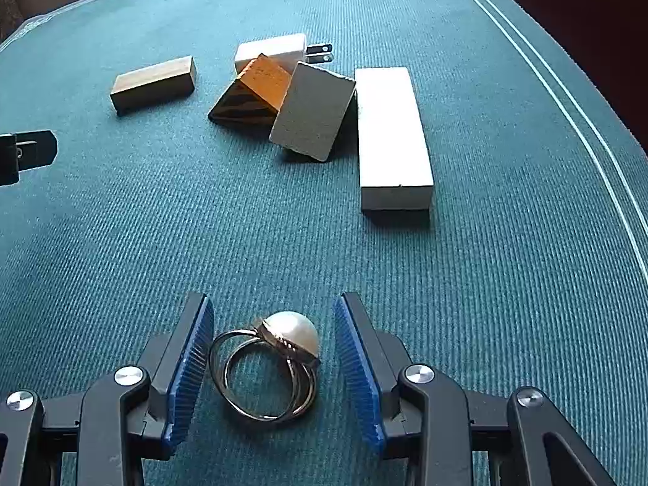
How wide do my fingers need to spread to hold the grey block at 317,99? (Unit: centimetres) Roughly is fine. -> ~3 centimeters
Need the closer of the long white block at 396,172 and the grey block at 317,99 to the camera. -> the long white block
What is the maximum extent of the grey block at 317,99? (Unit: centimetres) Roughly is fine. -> ~4 centimeters
